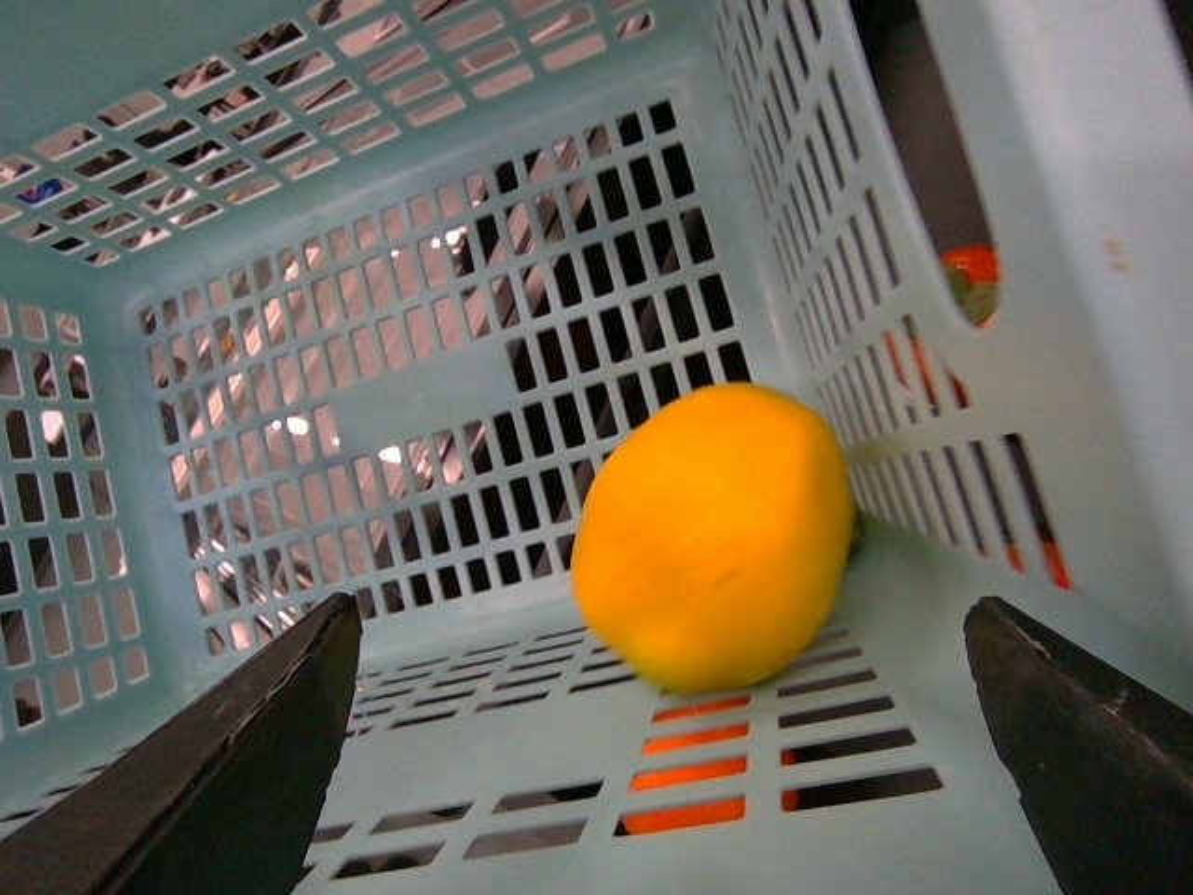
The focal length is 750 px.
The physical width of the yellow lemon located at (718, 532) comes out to 82 millimetres.
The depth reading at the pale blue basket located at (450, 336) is 323 millimetres.
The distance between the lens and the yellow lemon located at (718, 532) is 179 millimetres.
